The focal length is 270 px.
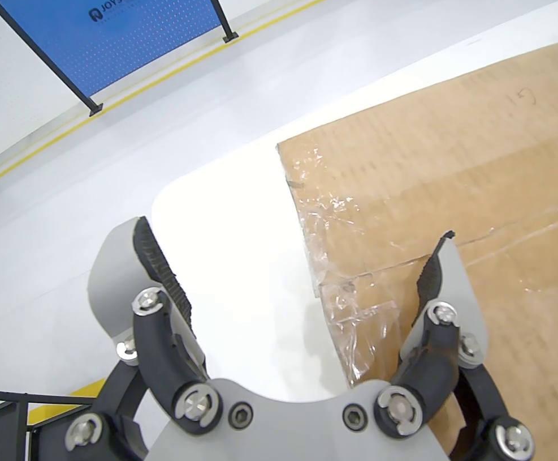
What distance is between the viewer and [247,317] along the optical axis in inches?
12.25

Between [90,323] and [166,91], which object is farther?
[166,91]

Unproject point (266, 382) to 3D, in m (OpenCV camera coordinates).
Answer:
(-0.013, 0.152, 0.271)

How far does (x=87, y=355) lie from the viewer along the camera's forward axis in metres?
1.213

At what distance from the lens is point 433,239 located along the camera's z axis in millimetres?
125

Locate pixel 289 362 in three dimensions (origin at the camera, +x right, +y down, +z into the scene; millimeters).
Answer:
(10, 134, 274)

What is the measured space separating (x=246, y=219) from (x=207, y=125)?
165.9cm

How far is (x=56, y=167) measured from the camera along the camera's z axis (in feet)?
7.113

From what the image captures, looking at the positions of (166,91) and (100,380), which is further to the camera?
(166,91)

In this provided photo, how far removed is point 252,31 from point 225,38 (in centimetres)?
25.5

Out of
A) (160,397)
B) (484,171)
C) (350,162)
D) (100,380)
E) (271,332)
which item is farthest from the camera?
(100,380)

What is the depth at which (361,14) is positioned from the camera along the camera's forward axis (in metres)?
1.968

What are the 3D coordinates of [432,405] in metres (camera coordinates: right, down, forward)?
(0.037, 0.042, 0.062)

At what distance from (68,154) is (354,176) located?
276.4cm

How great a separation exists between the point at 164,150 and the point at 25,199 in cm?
125.2

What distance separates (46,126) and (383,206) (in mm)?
3328

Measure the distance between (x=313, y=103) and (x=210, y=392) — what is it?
1.757 meters

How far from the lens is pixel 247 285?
331 mm

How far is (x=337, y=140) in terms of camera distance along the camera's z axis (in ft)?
0.569

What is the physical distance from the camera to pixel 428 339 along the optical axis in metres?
0.076

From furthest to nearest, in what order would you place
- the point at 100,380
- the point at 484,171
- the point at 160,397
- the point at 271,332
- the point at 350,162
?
the point at 100,380 > the point at 271,332 > the point at 350,162 > the point at 484,171 > the point at 160,397

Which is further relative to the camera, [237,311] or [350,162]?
[237,311]

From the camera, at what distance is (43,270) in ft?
5.228
